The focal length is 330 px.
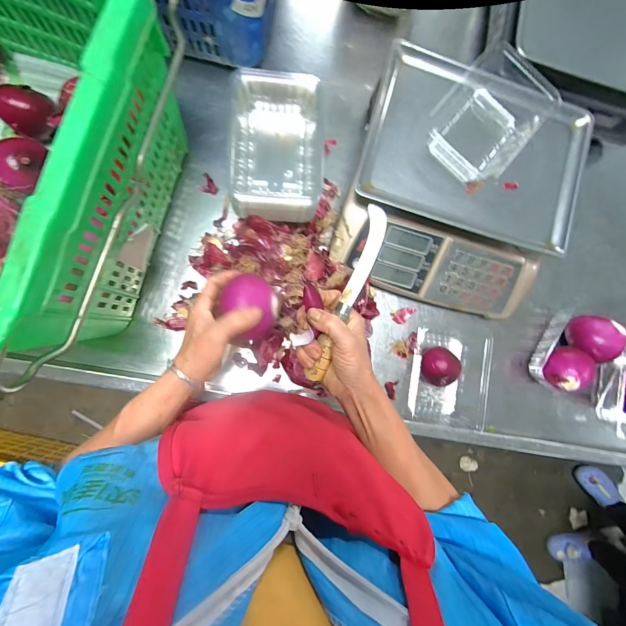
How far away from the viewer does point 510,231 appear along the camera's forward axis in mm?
485

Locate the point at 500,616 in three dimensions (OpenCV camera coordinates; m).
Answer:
(0.122, 0.198, 0.212)

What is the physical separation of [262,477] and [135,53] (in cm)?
36.5

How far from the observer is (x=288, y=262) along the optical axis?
513mm

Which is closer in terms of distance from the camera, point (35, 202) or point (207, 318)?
point (35, 202)

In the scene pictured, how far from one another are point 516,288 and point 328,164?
383 mm

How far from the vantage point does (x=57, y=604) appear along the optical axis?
13.4 centimetres

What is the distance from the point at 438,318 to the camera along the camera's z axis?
58.2cm

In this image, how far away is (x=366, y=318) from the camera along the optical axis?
54.5 cm

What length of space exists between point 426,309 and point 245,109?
0.43m

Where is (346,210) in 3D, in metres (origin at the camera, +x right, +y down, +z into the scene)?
(0.051, -0.158, 0.503)

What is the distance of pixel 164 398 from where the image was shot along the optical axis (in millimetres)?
340

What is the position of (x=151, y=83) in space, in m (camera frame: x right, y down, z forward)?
(-0.179, -0.255, 0.360)

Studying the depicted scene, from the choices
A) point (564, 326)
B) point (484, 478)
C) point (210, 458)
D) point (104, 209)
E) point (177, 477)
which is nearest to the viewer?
point (177, 477)

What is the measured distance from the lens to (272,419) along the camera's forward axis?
312mm

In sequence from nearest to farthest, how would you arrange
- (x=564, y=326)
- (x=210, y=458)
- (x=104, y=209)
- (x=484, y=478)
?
(x=210, y=458) < (x=104, y=209) < (x=564, y=326) < (x=484, y=478)

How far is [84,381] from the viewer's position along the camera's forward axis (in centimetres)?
46.4

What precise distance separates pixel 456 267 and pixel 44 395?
142.3 cm

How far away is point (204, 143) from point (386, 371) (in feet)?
1.66

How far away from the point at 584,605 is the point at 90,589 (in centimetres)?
201.8

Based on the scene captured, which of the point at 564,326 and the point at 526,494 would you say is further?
the point at 526,494

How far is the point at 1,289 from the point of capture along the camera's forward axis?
241 mm

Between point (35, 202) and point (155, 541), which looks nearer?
point (155, 541)
